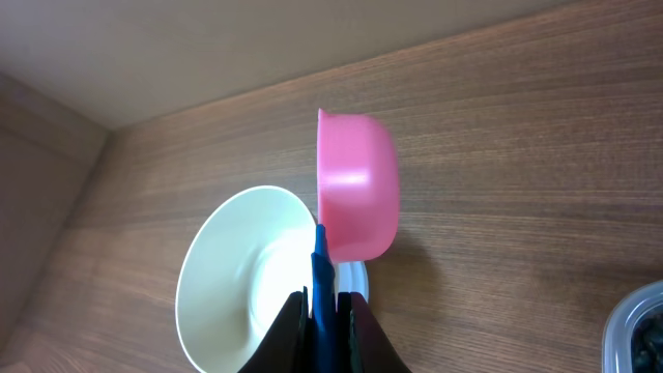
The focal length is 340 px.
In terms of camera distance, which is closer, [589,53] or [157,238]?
[589,53]

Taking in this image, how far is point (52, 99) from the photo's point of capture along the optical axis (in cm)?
81.5

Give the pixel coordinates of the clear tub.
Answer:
[634,312]

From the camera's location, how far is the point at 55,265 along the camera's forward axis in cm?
75.3

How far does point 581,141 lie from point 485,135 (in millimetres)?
79

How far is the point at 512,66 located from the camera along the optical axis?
35.0 centimetres

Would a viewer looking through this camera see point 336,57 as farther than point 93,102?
No

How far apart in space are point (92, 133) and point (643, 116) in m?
1.074

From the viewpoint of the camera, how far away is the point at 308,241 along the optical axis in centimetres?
34.0

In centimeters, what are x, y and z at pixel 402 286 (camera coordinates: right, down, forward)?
(7.0, 9.5, 31.8)

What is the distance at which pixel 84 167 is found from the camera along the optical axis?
862mm

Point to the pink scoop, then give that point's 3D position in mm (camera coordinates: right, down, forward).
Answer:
(357, 197), at (11, 4, 127)

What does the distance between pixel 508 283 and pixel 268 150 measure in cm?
36.1

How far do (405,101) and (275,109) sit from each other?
0.228 metres

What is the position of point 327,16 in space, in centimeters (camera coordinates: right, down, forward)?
(0.0, -21.9, 43.1)

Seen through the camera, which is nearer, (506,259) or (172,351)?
(506,259)

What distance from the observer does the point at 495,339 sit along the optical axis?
262 mm

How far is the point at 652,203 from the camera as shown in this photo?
9.64 inches

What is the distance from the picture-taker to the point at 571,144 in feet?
0.950
